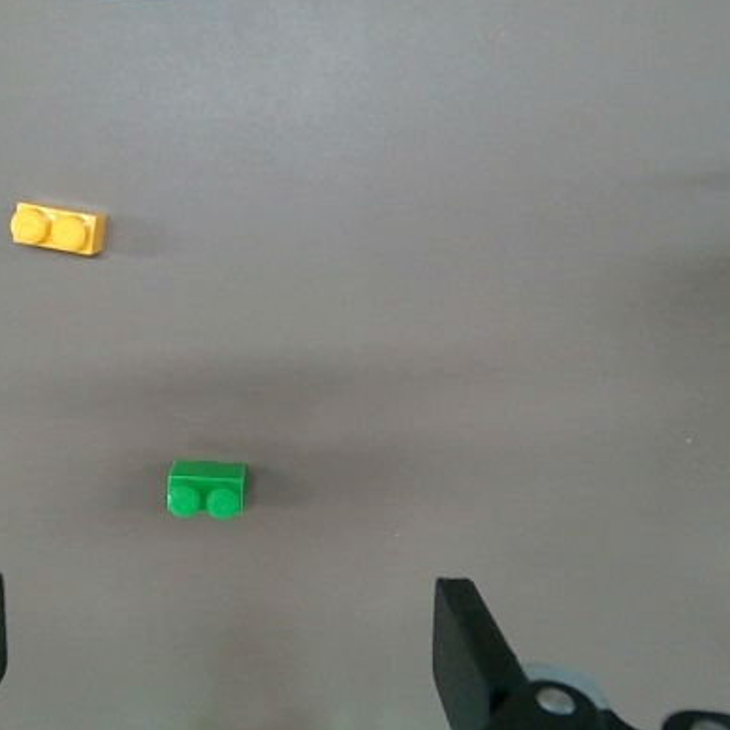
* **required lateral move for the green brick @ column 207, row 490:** Left.
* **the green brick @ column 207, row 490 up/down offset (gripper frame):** Down 5 in.
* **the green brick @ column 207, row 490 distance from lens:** 24 in.
